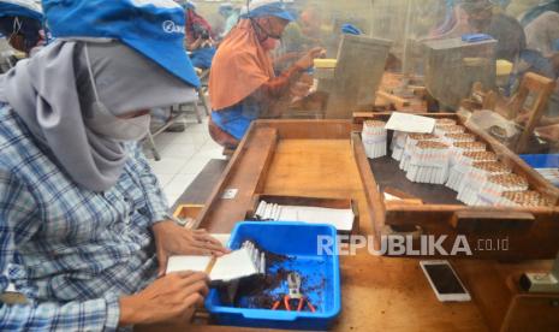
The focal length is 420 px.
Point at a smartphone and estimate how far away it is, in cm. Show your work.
Pixel: (445, 282)
Endpoints: (424, 261), (464, 301)
Span in the image = √((464 − 424)² + (301 − 261)²) = 57 px
True span ≈ 11.7 cm
Depth = focal length × true span ÷ span in the image = 420 × 11.7 ÷ 57 = 86.2 cm
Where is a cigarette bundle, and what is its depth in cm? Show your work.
Pixel: (523, 200)
Endpoints: (499, 199), (552, 203)
Span in the image = √((552 − 499)² + (203 − 199)²) = 53 px
True span ≈ 10.8 cm
Depth = focal length × true span ÷ span in the image = 420 × 10.8 ÷ 53 = 85.6 cm
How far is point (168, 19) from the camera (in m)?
0.762
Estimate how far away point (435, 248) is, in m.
0.871
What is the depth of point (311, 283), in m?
0.922
